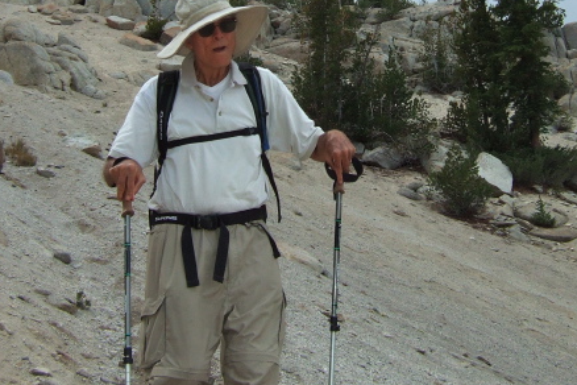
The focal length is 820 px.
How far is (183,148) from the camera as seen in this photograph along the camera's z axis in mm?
3675

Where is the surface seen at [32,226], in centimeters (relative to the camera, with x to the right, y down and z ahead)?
(-260, 33, 848)

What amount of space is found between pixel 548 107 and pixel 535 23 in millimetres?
2257

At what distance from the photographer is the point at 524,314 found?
11.5 meters

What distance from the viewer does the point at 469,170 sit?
647 inches

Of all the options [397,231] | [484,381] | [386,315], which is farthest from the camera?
[397,231]

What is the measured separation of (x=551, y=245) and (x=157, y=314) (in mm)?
13535

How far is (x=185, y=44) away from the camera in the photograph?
3797 mm

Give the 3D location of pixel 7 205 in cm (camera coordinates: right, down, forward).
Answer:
(-295, 12, 876)

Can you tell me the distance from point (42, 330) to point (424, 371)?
3465mm

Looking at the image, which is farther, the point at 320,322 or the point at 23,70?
the point at 23,70

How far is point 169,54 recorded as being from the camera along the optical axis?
3.77m

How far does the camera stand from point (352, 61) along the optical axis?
2120 cm

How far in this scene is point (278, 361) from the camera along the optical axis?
360 centimetres

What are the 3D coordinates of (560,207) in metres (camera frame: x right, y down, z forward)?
(5.99, 0.33, 17.83)

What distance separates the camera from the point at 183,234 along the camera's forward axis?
3.59 metres

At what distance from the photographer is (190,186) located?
3633mm

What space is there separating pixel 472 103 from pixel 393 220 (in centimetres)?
733

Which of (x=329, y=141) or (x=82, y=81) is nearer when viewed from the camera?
(x=329, y=141)

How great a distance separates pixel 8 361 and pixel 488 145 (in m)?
17.2

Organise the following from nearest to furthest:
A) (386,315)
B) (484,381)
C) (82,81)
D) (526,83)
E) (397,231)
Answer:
(484,381), (386,315), (397,231), (82,81), (526,83)

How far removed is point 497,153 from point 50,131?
1157 cm
